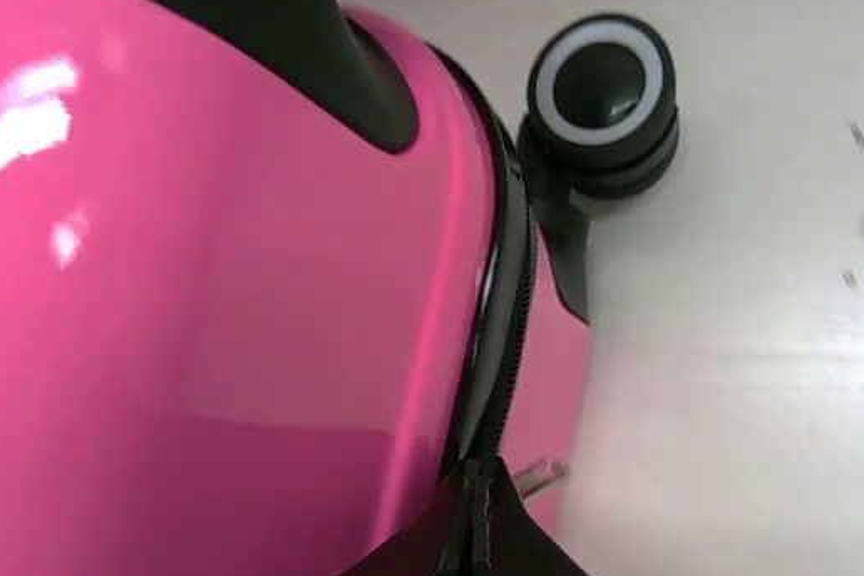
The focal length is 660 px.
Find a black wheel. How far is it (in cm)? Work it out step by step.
Location: (605, 123)
Opposite edges: (596, 16), (610, 198)
Apparent size = √((610 - 596)² + (198 - 16)²) = 183 px
Actual size ≈ 6.6 cm
Distance from the camera = focal length · actual size / apparent size = 660 · 6.6 / 183 = 23.8 cm
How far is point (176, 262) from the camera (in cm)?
9.9
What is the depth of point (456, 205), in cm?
13.6
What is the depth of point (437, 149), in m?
0.13
